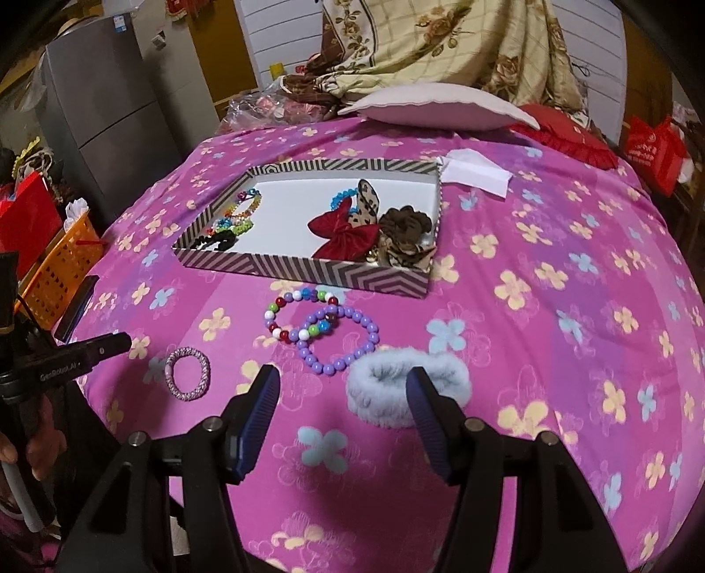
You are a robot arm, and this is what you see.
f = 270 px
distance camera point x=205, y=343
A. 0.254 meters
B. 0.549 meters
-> A
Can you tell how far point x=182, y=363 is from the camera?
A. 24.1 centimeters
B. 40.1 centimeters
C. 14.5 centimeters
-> A
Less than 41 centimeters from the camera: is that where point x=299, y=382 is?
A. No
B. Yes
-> B
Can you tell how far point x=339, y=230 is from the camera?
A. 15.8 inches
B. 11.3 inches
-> B
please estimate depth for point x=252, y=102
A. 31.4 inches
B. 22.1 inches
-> A
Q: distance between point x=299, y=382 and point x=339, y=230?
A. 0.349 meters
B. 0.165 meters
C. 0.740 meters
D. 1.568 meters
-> B
